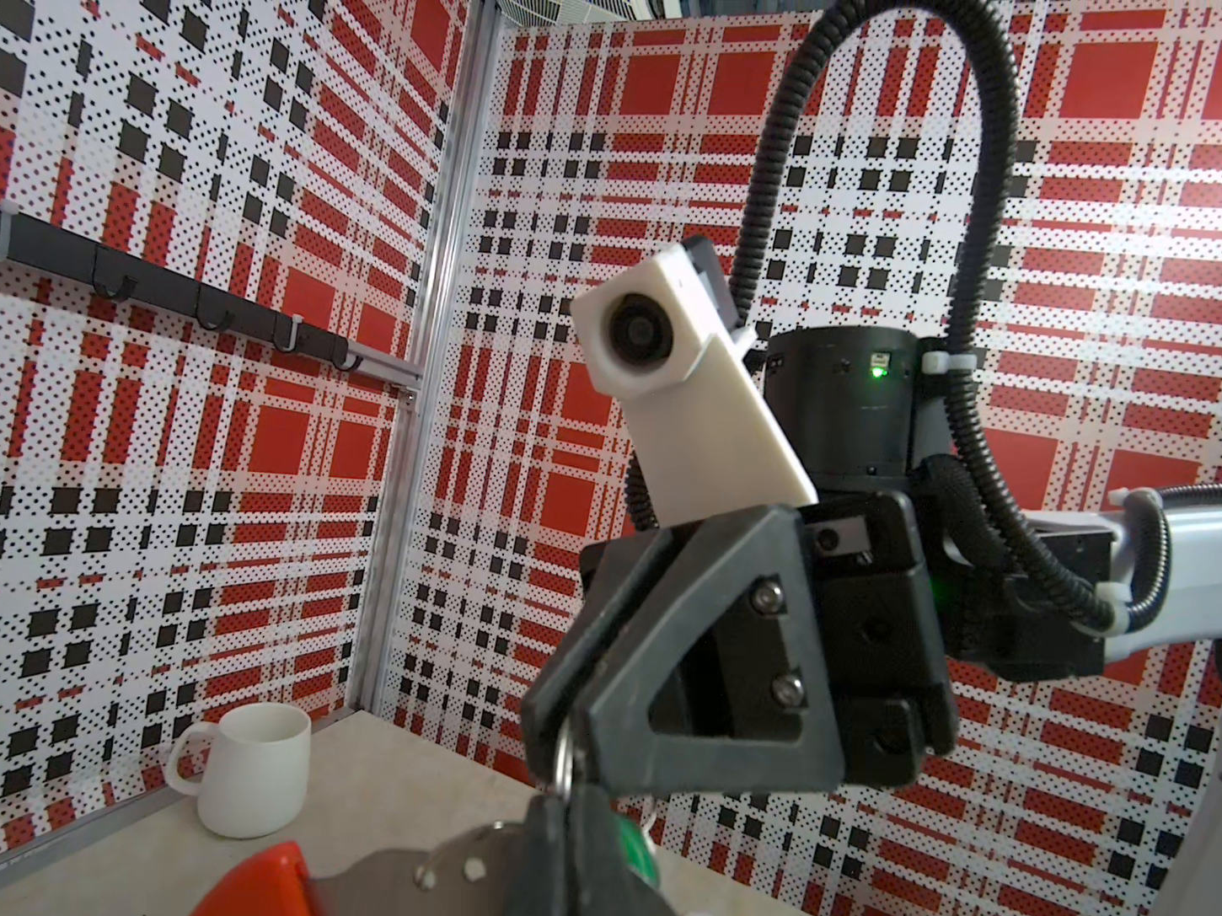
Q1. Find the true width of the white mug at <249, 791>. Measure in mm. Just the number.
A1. 148

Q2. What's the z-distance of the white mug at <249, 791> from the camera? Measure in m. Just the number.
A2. 0.524

